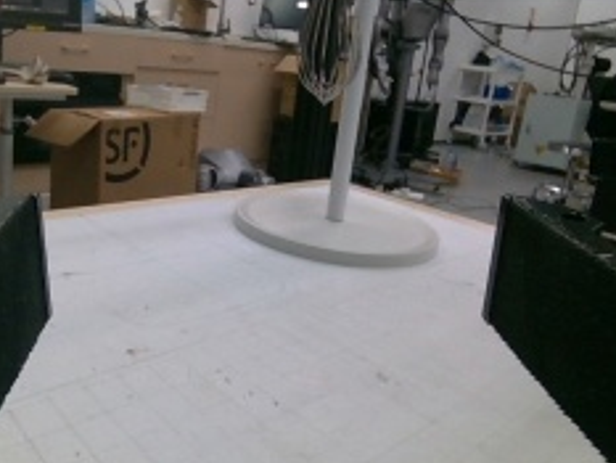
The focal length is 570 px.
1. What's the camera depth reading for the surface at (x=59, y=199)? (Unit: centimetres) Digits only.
196.6
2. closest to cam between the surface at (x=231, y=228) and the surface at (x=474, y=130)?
surface at (x=231, y=228)
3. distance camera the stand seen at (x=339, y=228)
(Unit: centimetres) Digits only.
57.8
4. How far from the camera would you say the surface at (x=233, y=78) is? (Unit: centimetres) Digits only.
317.6
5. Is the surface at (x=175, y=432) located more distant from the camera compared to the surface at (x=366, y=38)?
no
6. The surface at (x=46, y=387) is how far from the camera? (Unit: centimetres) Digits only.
27.5
